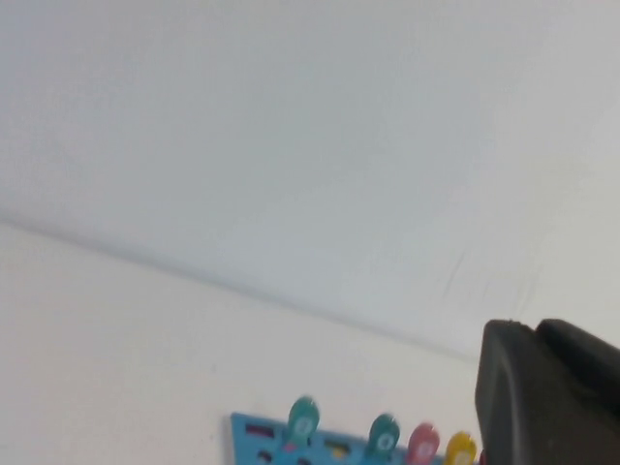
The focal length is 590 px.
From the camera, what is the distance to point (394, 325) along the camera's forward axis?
0.687 m

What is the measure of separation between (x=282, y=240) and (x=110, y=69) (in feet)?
0.768

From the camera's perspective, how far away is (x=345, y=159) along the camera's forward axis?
600mm

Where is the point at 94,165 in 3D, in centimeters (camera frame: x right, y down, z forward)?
(-20.5, -6.9, 55.8)

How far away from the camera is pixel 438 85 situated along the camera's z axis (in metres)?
0.585

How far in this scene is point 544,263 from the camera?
700 millimetres

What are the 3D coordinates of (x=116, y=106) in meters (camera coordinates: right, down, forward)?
(-0.177, -0.120, 0.539)

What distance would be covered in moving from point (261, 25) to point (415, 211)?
0.825 ft

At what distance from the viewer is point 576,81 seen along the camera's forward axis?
61.0 cm

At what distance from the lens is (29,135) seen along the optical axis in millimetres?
537

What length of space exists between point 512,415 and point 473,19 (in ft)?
1.765

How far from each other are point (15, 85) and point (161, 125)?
126 millimetres

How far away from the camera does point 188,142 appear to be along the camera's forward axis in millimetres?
564

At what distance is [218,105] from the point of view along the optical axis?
1.816 feet

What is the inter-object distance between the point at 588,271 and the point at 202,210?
1.519 feet

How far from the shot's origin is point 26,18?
0.495m

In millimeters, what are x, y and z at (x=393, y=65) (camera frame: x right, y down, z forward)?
(78, -166, 567)

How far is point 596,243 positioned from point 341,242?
0.307 meters
